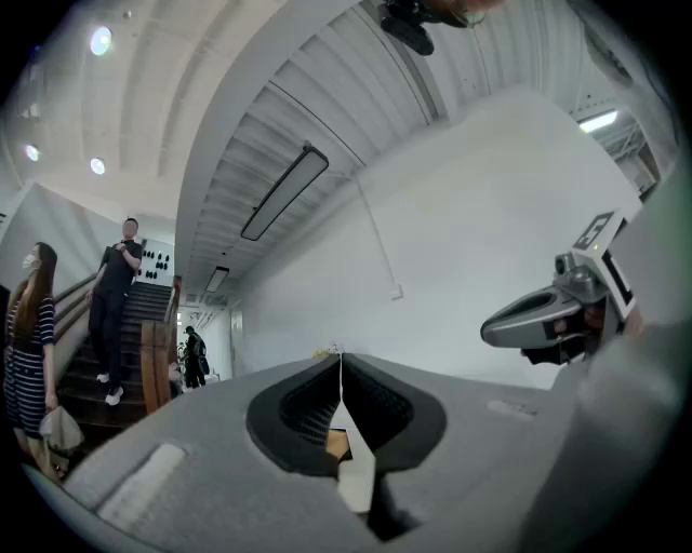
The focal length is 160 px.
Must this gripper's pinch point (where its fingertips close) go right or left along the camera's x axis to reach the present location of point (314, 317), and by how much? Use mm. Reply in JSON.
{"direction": "left", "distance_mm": 300}

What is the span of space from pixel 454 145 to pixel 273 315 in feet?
9.011

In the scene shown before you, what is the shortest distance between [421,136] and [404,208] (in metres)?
0.783

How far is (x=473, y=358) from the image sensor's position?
2.378 feet

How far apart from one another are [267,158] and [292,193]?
464mm

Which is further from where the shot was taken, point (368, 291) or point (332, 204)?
point (332, 204)

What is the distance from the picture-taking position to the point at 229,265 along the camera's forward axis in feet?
8.847

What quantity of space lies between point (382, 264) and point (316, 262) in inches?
30.17

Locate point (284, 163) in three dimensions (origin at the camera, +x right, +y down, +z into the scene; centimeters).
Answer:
(-54.3, -103.0, 131.5)

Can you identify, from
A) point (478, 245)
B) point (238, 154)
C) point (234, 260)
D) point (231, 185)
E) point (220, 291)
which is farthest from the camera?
point (220, 291)

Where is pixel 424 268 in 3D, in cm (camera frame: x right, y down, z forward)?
(53.6, -3.3, 101.2)

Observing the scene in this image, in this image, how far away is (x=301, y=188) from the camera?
3.976 ft

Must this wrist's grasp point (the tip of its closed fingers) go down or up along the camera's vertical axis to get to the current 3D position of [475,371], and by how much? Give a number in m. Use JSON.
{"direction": "down", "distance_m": 0.505}

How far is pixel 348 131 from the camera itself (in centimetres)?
115.0

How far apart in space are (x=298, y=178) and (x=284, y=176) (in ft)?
0.353

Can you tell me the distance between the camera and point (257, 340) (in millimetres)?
2374

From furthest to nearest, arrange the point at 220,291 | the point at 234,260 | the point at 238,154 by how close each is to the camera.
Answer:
the point at 220,291 > the point at 234,260 > the point at 238,154

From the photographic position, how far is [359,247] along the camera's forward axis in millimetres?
1384

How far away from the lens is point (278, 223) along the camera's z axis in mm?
2048

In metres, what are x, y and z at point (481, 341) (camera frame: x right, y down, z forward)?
(0.780, 0.387, 0.717)

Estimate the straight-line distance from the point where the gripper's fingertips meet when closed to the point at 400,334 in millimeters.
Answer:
1063

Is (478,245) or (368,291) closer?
(478,245)

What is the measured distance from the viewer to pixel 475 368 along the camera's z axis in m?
0.701

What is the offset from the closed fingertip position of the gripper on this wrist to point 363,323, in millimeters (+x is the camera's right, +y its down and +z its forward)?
(153, 338, 1122)

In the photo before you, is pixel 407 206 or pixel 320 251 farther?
pixel 320 251

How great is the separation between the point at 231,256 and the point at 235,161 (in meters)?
1.775

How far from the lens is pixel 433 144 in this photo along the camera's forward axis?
105.9 cm
